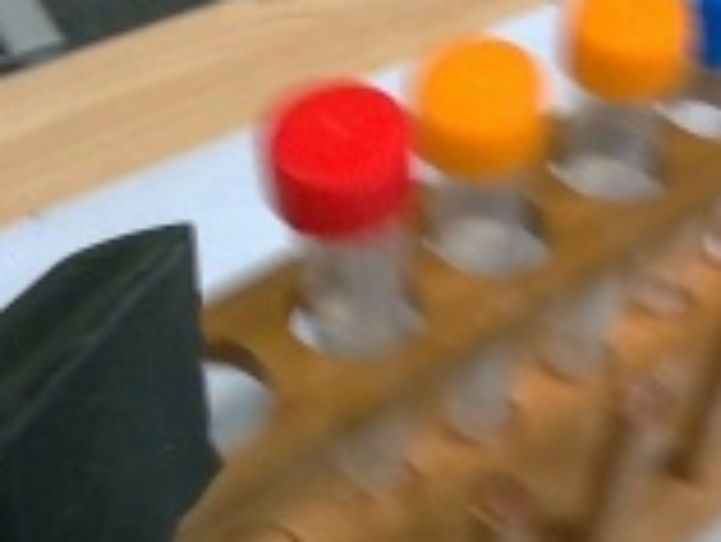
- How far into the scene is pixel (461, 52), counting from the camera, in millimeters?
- 153 millimeters
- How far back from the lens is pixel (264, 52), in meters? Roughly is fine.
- 0.39 meters
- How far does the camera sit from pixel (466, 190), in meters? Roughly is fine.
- 0.16 meters
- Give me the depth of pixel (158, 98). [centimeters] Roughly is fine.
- 38 centimeters
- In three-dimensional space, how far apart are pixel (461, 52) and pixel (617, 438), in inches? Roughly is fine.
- 3 inches
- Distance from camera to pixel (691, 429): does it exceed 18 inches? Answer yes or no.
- No
